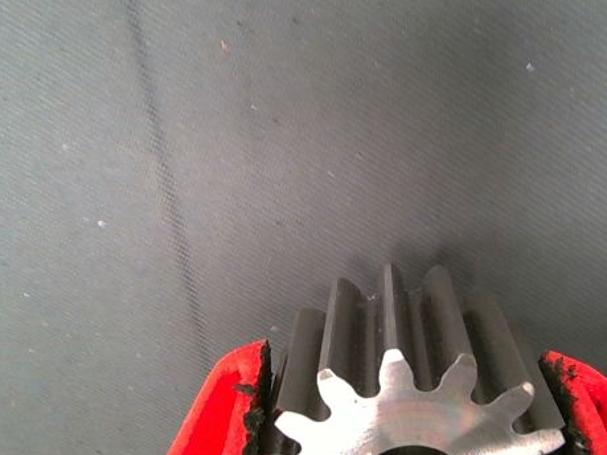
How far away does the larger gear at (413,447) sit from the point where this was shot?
79 mm
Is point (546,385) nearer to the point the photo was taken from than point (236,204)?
Yes
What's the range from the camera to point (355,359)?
77 mm
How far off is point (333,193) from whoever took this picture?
112 mm
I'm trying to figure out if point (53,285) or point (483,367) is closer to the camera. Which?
Point (483,367)
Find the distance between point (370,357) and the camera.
78 mm
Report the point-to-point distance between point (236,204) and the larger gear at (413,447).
63 mm
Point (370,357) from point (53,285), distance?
88 mm
